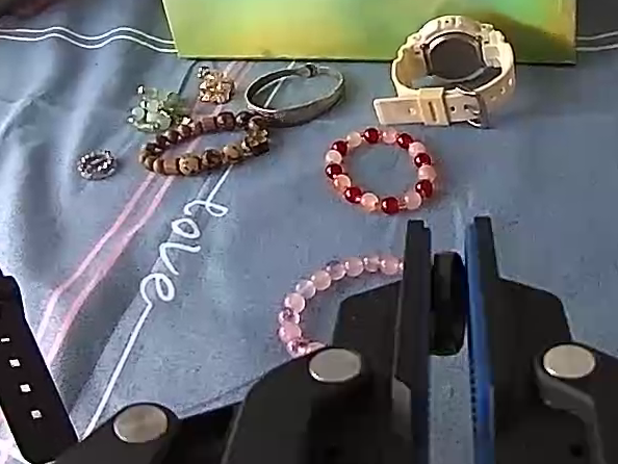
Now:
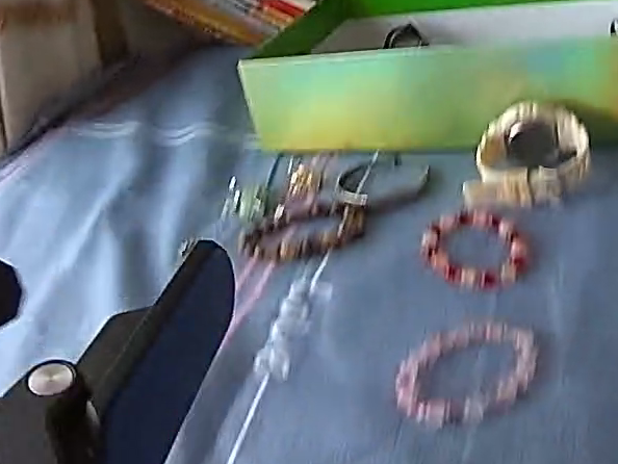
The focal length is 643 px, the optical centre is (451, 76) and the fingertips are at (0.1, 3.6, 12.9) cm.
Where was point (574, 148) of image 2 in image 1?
[498, 66]
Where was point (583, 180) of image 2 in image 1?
[505, 101]
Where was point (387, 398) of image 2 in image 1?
[270, 332]
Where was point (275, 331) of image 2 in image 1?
[164, 251]
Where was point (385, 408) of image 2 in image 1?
[267, 342]
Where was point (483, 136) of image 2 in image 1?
[401, 49]
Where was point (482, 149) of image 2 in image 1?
[398, 63]
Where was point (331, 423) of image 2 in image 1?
[211, 356]
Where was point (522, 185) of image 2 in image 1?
[438, 103]
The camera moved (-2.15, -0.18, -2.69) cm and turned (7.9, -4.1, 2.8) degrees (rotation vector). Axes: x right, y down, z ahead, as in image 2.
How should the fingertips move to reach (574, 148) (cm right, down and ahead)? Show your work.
In image 1: (498, 66)
Lens distortion: too large to triangulate
Depth ~ 38.6 cm
Right of the camera = (x - centre x) * depth / focal length = (574 - 451) * 38.6 / 643 = 7.4 cm
Down from the camera = (y - centre y) * depth / focal length = (148 - 76) * 38.6 / 643 = 4.3 cm
Offset = (right, down, depth) - fingertips = (7.4, 4.3, 38.6) - (0.1, 3.6, 12.9) = (7.3, 0.7, 25.7) cm
Between the fingers? no
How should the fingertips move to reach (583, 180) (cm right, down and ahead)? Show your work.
In image 1: (505, 101)
Lens distortion: too large to triangulate
Depth ~ 37.1 cm
Right of the camera ~ 7.8 cm
Down from the camera ~ 6.2 cm
Offset = (right, down, depth) - fingertips = (7.8, 6.2, 37.1) - (0.1, 3.6, 12.9) = (7.7, 2.6, 24.2) cm
Between the fingers? no
